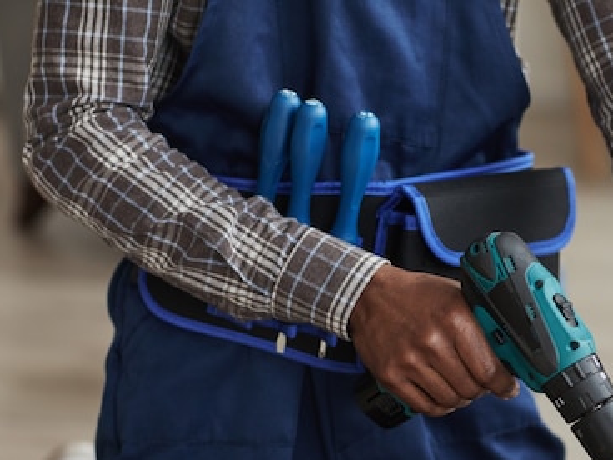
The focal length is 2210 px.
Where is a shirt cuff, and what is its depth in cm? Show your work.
Position in the image: (323, 282)
Edges: (282, 319), (362, 249)
Apparent size = √((362 − 282)² + (319 − 249)²) = 106 px
True size ≈ 8.0 cm
Distance from the camera = focal length × true size ÷ apparent size = 2210 × 8.0 ÷ 106 = 166.8 cm
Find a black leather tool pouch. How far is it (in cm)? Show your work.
Position in the image: (405, 240)
Edges: (179, 327), (572, 177)
Apparent size = √((572 − 179)² + (327 − 177)²) = 421 px
True size ≈ 34.4 cm
Distance from the camera = focal length × true size ÷ apparent size = 2210 × 34.4 ÷ 421 = 180.6 cm
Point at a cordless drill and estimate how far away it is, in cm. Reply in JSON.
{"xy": [538, 352], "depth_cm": 155.4}
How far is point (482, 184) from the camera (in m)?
1.818
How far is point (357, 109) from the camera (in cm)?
176.8
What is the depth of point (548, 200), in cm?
187.1
